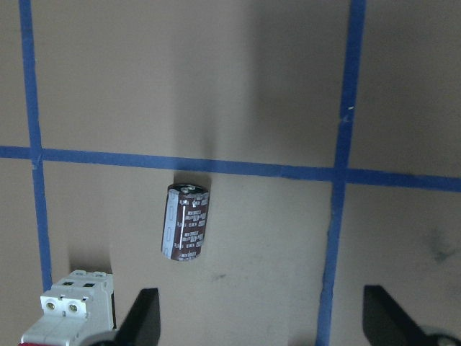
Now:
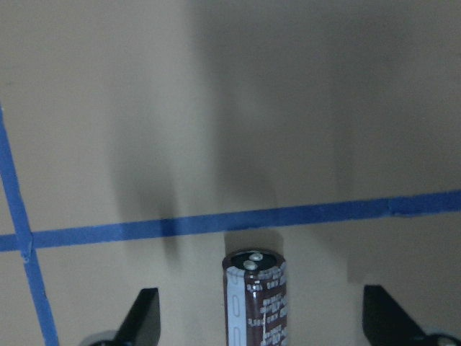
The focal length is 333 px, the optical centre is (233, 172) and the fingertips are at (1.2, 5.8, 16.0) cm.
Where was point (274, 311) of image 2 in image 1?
[195, 221]
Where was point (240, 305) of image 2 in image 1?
[173, 213]
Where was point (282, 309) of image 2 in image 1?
[200, 221]
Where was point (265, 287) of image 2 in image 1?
[190, 203]
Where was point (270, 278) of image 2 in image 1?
[194, 198]
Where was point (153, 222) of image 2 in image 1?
[127, 155]
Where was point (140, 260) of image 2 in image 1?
[114, 180]
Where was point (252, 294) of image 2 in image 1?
[182, 207]
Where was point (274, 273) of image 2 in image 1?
[197, 196]
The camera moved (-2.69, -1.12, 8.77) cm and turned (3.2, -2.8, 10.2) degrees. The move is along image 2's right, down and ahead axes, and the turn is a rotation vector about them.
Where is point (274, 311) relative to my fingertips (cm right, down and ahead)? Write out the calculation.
In image 1: (195, 221)
Lens distortion: small
Corrected for the turn = (195, 221) rotated by (-3.2, 2.8, -10.2) degrees = (222, 244)
Shift in y = 244 - 311 = -67 px
Pixels from centre = 244 - 172 = 72 px
Depth = (focal length × move down - pixels from centre × move ahead) / shift = (333 × (-1.12) - 72 × 8.77) / (-67) = (-372.96 - 631.44) / (-67) = -1004.4 / (-67) = 15.0 cm
Right of the camera = (x - centre x) × depth / focal length = (274 - 233) × 15.0 / 333 = 1.8 cm
Down from the camera = (y - centre y) × depth / focal length = (311 - 172) × 15.0 / 333 = 6.3 cm
From the fingertips = (right, down, depth) - fingertips = (1.8, 6.3, 15.0) - (1.2, 5.8, 16.0) = (0.6, 0.5, -1.0) cm
If I closed now, would that point be between the fingertips? yes
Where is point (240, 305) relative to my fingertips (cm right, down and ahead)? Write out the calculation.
In image 1: (173, 213)
Lens distortion: small
Corrected for the turn = (173, 213) rotated by (-3.2, 2.8, -10.2) degrees = (199, 240)
Shift in y = 240 - 305 = -65 px
Pixels from centre = 240 - 172 = 68 px
Depth = (focal length × move down - pixels from centre × move ahead) / shift = (333 × (-1.12) - 68 × 8.77) / (-65) = (-372.96 - 596.36) / (-65) = -969.32 / (-65) = 14.9 cm
Right of the camera = (x - centre x) × depth / focal length = (240 - 233) × 14.9 / 333 = 0.3 cm
Down from the camera = (y - centre y) × depth / focal length = (305 - 172) × 14.9 / 333 = 6.0 cm
From the fingertips = (right, down, depth) - fingertips = (0.3, 6.0, 14.9) - (1.2, 5.8, 16.0) = (-0.9, 0.2, -1.1) cm
If I closed now, would that point be between the fingertips? yes
